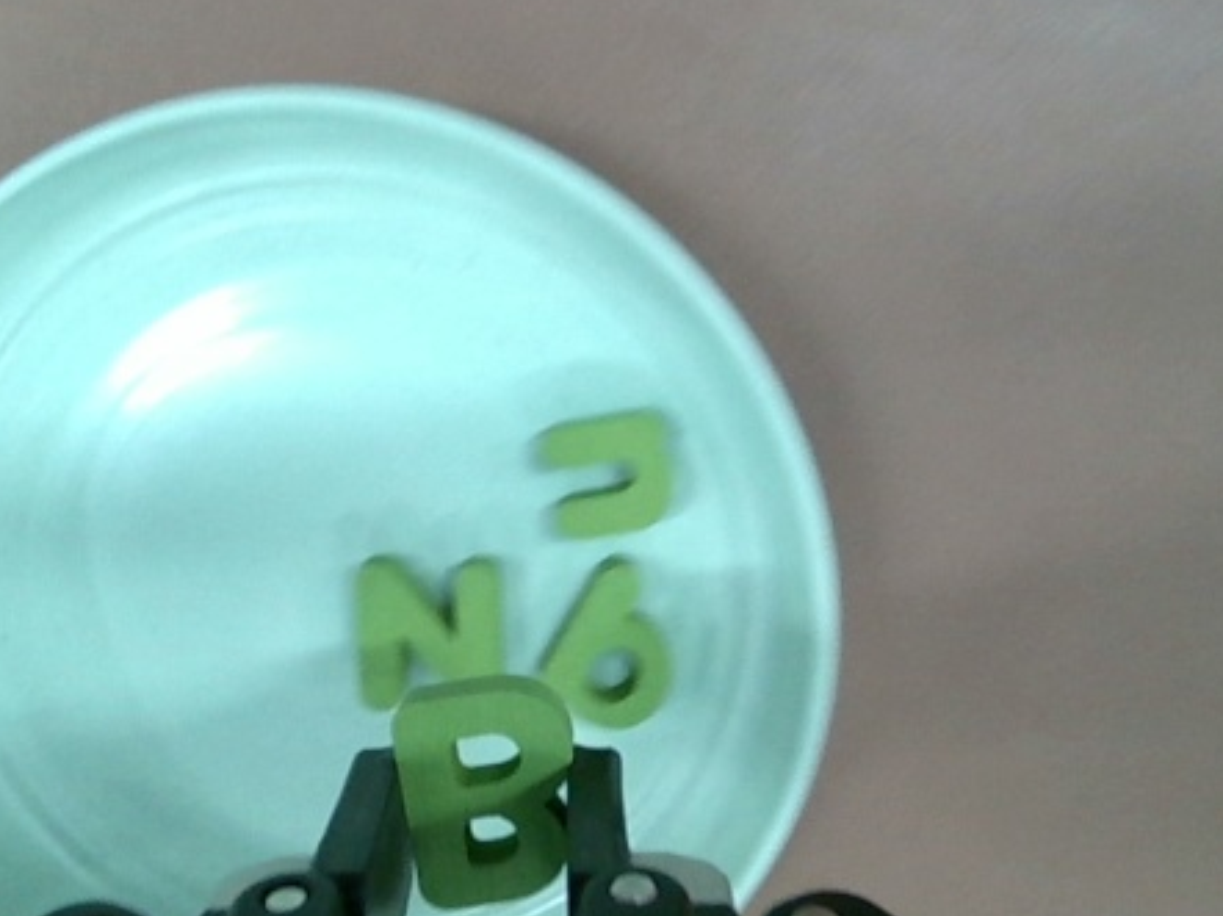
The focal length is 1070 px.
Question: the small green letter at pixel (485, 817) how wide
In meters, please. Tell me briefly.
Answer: 0.022m, roughly.

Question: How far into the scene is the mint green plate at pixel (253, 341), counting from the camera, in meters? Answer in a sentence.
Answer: It's 0.219m away.

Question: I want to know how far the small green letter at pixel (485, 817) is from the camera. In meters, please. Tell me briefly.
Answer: Roughly 0.149m.

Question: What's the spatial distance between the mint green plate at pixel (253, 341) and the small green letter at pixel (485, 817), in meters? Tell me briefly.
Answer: About 0.113m apart.

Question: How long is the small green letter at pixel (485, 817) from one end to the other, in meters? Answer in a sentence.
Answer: That's around 0.031m.

